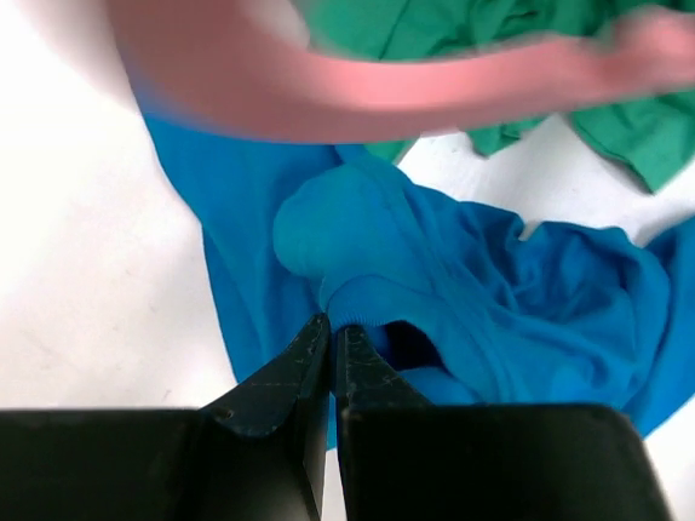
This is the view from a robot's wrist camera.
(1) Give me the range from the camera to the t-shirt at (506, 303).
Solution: approximately 0.30 m
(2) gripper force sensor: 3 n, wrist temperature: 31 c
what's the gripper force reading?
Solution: the gripper force sensor reads 3 n.
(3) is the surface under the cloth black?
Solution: no, it's white
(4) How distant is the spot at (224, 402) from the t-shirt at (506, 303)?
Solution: approximately 0.26 m
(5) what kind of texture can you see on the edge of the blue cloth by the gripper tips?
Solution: it has fine ribbed lines along the edge.
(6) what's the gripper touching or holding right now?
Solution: some blue fabric
